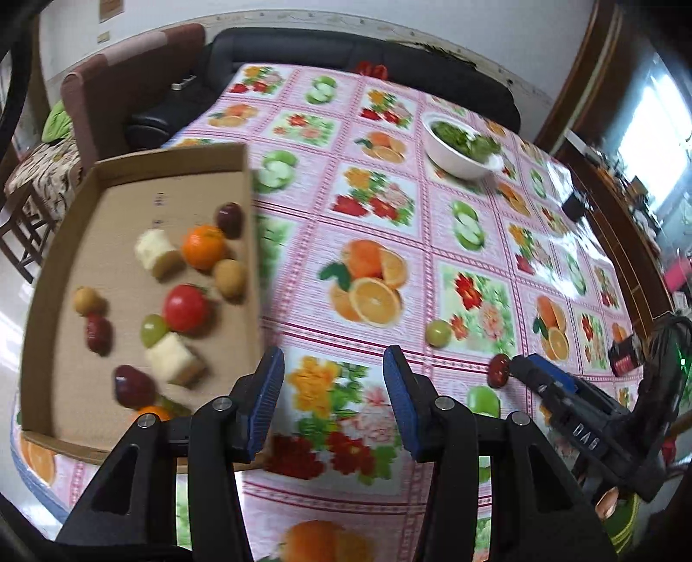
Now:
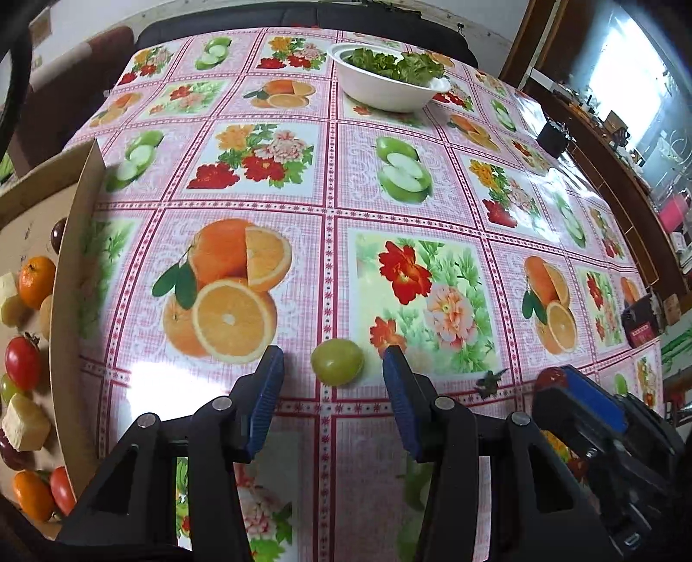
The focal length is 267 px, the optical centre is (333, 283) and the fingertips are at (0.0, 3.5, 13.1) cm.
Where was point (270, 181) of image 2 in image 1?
[389, 219]
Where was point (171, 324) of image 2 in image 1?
[336, 299]
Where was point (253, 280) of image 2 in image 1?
[388, 281]
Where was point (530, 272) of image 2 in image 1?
[540, 305]
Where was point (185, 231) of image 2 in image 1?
[337, 241]
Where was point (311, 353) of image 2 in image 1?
[421, 328]
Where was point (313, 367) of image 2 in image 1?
[423, 336]
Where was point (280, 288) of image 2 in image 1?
[403, 288]
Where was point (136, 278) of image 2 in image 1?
[301, 264]
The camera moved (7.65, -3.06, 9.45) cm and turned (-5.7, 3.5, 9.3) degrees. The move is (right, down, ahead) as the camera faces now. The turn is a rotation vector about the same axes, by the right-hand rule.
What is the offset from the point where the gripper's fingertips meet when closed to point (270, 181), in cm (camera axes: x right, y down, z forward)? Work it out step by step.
Same point in image 1: (389, 219)
Lens distortion: too large to triangulate
Depth ≈ 18.0 cm
Right of the camera ≈ -4.5 cm
Down from the camera ≈ -7.4 cm
Offset = (right, down, depth) - fingertips = (-4.5, -7.4, 18.0) - (0.0, 3.5, 13.1) = (-4.5, -10.9, 4.9) cm
Between the fingers? no
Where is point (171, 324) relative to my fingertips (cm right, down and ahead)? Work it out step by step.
Same point in image 1: (336, 299)
Lens distortion: too large to triangulate
Depth ≈ 12.5 cm
Right of the camera ≈ -8.8 cm
Down from the camera ≈ 2.2 cm
Offset = (right, down, depth) - fingertips = (-8.8, 2.2, 12.5) - (0.0, 3.5, 13.1) = (-8.8, -1.3, -0.6) cm
Between the fingers? no
